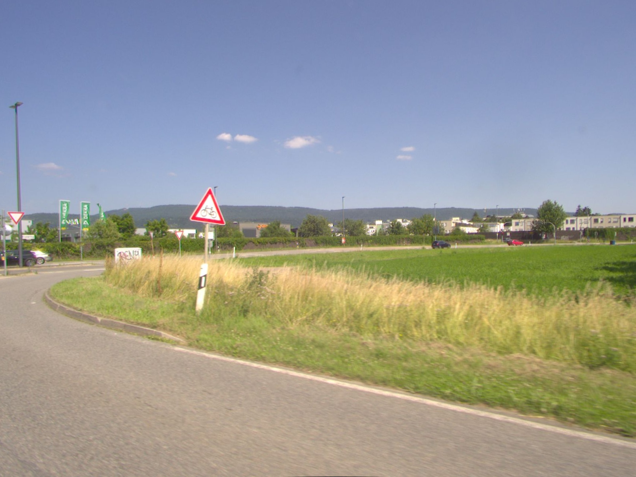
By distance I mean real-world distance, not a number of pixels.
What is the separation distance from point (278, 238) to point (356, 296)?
6498cm

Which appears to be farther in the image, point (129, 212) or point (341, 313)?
point (129, 212)

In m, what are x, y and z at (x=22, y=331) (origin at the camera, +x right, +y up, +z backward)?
(-5.53, -1.68, -7.51)

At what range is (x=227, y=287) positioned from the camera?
8751 mm

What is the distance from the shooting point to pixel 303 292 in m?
8.24

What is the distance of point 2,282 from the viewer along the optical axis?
18.5 metres

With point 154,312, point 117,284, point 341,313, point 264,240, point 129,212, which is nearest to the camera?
point 341,313

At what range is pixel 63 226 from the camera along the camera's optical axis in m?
69.9

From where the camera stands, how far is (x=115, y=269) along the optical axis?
15.9 metres

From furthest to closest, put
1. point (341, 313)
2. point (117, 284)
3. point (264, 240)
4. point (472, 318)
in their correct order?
point (264, 240) → point (117, 284) → point (341, 313) → point (472, 318)

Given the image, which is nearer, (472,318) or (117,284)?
(472,318)

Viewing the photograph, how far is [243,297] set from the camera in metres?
8.90

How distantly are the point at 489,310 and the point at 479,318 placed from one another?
53.1 inches

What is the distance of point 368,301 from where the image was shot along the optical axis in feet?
25.9

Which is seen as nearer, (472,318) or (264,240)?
(472,318)

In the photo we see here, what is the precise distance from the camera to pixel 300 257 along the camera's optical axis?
4701 cm

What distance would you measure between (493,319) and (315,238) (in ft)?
237

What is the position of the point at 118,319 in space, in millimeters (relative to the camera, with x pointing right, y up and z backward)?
(-3935, -1540, -7874)

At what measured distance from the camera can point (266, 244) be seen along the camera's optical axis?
70627mm

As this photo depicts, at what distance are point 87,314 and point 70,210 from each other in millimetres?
72896

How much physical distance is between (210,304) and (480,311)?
207 inches

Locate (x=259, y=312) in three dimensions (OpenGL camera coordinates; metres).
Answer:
(-1.21, -1.48, -8.20)

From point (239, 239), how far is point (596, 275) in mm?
52444
